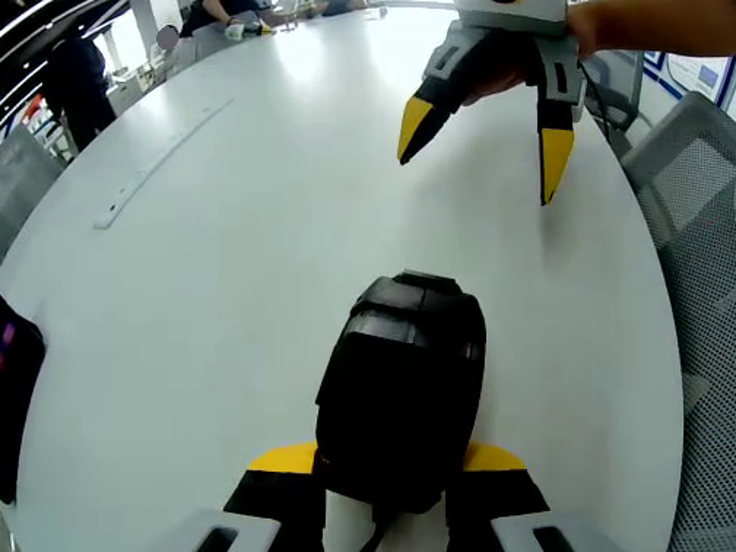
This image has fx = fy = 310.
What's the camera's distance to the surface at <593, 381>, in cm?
14.3 centimeters
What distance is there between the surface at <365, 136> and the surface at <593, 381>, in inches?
11.8 inches
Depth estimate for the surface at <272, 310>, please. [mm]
193 millimeters
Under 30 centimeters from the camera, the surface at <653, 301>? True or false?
true
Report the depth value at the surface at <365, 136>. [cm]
30.4 centimeters
